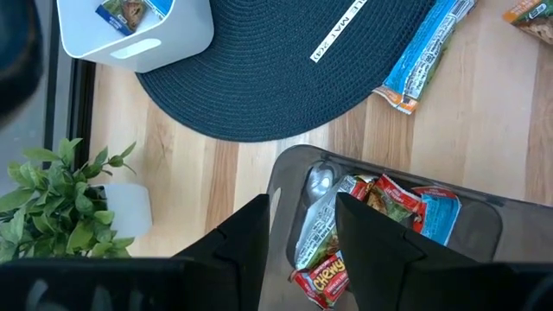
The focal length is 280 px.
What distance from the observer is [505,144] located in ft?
0.774

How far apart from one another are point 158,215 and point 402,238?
33.1cm

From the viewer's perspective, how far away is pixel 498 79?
0.238 metres

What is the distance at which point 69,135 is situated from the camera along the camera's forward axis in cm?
37.2

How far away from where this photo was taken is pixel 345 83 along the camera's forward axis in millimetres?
276

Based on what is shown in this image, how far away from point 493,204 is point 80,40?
437mm

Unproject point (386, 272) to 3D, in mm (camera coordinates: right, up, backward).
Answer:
(26, -27, -66)

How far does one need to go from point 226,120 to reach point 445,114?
21.8 cm

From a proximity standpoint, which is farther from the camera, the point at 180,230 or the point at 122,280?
the point at 180,230

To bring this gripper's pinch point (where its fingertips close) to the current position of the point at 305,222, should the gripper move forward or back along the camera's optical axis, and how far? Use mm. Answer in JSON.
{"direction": "forward", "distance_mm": 157}

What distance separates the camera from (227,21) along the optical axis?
0.317m

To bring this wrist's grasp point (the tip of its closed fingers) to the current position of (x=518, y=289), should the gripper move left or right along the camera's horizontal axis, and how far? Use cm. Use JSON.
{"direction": "right", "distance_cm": 2.1}

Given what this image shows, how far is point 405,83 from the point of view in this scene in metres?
0.244

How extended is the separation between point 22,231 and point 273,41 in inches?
10.85

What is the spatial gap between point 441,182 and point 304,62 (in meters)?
0.174

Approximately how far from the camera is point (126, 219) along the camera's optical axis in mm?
299

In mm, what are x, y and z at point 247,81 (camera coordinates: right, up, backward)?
(-34, 85, -308)

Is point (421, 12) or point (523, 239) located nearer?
point (523, 239)

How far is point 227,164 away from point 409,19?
0.233 meters

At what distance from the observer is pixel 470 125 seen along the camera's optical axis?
244mm

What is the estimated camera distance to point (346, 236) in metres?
0.091

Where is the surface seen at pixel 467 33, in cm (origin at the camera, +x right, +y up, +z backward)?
(16.7, 11.1, -24.5)

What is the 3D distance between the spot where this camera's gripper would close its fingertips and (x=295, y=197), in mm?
174

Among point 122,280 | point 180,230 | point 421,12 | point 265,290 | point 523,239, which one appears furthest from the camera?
point 180,230

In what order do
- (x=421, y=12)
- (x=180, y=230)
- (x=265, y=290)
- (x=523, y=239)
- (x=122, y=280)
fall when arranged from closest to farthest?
1. (x=122, y=280)
2. (x=523, y=239)
3. (x=421, y=12)
4. (x=265, y=290)
5. (x=180, y=230)

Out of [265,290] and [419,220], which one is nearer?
[419,220]

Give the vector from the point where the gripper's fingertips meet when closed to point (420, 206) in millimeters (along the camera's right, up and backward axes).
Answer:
(108, -21, -122)
